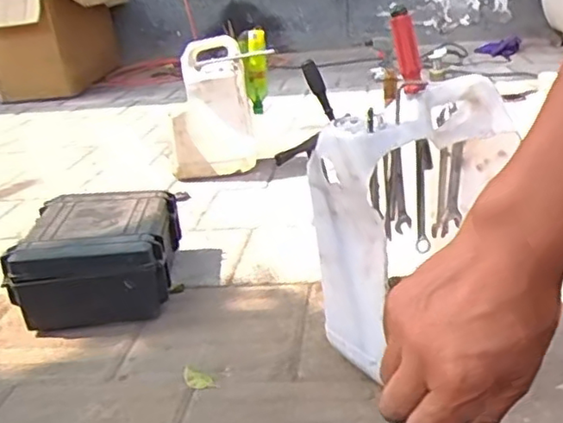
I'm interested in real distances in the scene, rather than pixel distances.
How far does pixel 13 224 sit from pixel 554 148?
4.019ft

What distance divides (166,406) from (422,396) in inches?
18.62

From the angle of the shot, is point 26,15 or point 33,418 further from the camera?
point 26,15

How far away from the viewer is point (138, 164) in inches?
67.64

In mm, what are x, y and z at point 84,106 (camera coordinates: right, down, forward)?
(-733, -391, 2373)

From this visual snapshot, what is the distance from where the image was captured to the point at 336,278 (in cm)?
75.6

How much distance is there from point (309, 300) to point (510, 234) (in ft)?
2.073

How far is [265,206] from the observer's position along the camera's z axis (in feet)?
4.572

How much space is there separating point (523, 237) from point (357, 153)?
307mm

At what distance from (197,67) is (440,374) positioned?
3.973 ft

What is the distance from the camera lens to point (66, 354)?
88.6 centimetres

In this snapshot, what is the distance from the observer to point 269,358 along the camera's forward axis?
845mm

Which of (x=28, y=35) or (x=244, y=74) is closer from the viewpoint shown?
(x=244, y=74)

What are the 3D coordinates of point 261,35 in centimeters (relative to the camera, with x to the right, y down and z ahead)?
(-4.7, -41.8, 149.9)

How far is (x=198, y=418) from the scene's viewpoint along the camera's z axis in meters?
0.742

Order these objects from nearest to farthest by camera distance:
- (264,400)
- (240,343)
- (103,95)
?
(264,400), (240,343), (103,95)

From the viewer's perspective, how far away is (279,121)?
6.512 feet

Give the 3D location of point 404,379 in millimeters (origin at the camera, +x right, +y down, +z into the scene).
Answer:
(73, 99, 368)

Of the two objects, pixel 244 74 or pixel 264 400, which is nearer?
pixel 264 400

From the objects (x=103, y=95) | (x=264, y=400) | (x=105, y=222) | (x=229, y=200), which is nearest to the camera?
(x=264, y=400)

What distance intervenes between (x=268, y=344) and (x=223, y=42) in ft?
2.773

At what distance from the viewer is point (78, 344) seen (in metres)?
0.904

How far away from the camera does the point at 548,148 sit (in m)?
0.361
